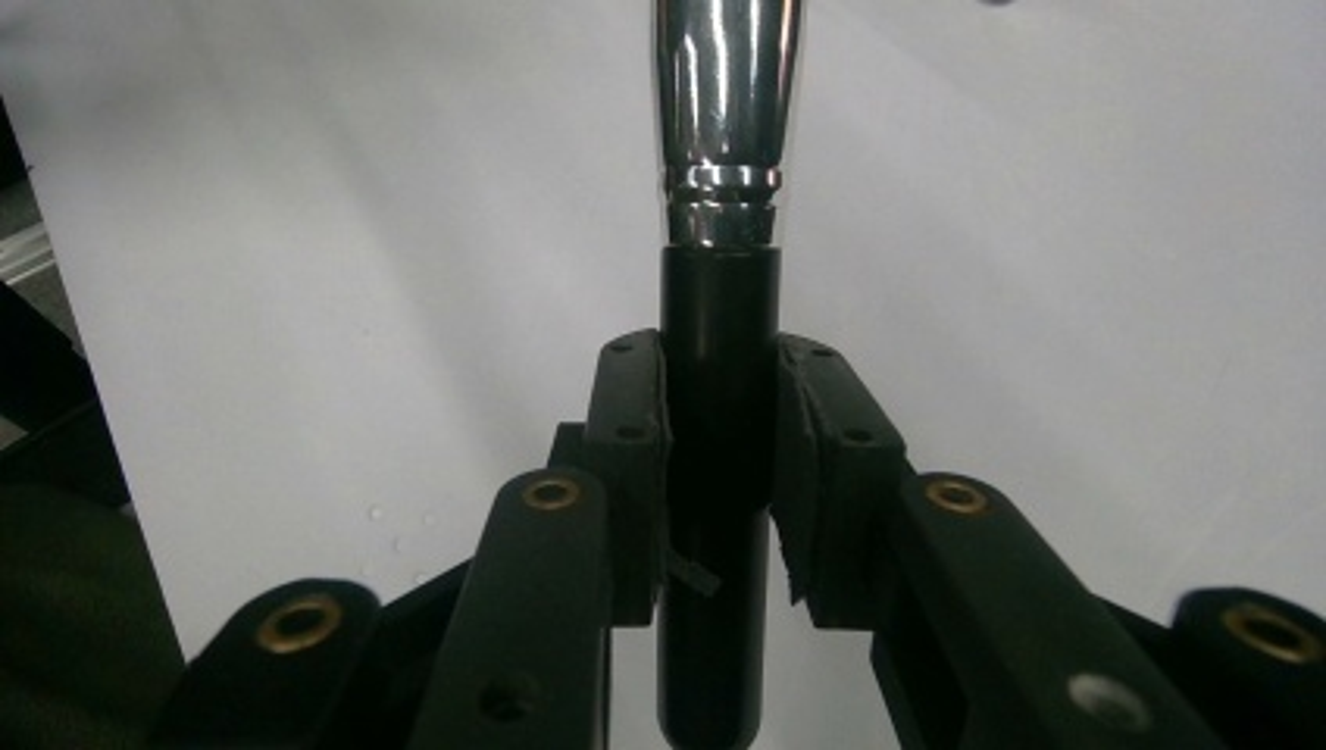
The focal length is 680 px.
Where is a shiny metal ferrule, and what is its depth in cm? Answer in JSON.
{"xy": [723, 42], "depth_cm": 7.3}
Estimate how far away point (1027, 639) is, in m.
0.049
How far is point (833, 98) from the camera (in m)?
0.230
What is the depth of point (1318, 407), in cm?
17.3
